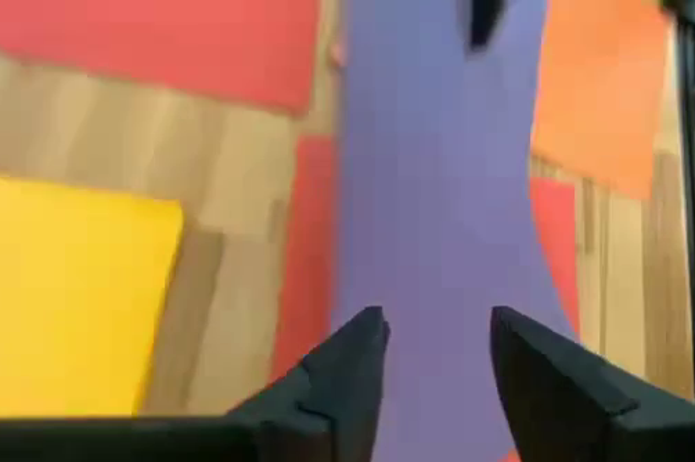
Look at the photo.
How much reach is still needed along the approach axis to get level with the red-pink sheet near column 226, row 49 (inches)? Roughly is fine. Roughly 10 inches ahead of the tips.
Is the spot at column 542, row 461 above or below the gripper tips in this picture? The spot at column 542, row 461 appears below the gripper tips in the picture.
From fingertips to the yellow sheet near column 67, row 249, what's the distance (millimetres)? approx 256 millimetres
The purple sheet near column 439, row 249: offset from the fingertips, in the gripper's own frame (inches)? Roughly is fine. In the gripper's own frame, the offset from the fingertips to the purple sheet near column 439, row 249 is 1 inch to the right, 2 inches down and 9 inches forward.
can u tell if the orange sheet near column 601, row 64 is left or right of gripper Right, no doubt.
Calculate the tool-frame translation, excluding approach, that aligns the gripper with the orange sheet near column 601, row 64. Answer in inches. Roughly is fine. Aligning the claw with the orange sheet near column 601, row 64 in the tool frame takes 7 inches to the right and 3 inches up.
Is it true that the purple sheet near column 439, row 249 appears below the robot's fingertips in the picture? No.
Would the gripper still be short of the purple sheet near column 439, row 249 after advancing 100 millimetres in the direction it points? Yes
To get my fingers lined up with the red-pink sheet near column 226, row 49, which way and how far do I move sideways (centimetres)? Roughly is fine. 14 centimetres to the left to line up with the red-pink sheet near column 226, row 49.
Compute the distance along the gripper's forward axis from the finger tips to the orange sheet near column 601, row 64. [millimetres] Something like 369 millimetres.
